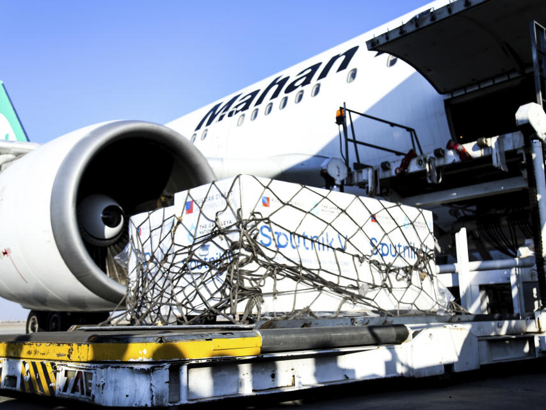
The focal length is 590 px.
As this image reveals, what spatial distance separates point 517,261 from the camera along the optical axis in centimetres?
519

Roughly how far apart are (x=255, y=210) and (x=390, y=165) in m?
2.78

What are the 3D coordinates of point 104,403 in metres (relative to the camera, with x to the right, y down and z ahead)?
(-0.76, 0.90, 2.70)

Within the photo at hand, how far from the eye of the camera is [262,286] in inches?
154

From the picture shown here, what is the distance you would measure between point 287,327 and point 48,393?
4.50 ft

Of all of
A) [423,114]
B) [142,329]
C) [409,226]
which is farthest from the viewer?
[423,114]

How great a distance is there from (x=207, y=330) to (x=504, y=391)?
1.88 m

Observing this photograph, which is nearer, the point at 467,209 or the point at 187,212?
the point at 187,212

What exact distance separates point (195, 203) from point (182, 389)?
1.94 m

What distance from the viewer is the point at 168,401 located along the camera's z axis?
2626 millimetres

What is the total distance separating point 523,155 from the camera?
5.52 m

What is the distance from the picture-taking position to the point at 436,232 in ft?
23.7

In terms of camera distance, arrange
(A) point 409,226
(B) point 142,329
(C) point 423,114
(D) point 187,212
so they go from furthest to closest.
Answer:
(C) point 423,114
(A) point 409,226
(D) point 187,212
(B) point 142,329

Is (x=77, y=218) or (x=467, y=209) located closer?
(x=77, y=218)

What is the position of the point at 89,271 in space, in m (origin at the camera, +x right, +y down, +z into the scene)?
(-1.59, 0.58, 5.16)

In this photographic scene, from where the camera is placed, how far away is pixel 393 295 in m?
4.80

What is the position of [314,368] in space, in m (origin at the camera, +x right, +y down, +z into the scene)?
(0.22, 0.87, 3.17)

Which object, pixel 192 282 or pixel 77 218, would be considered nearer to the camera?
pixel 192 282

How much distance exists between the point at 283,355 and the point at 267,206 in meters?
1.38

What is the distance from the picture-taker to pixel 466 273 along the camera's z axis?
5.49 metres

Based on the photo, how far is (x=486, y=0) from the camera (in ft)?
17.5

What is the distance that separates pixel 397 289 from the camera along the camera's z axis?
4881 mm

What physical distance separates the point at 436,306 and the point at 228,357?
299 centimetres
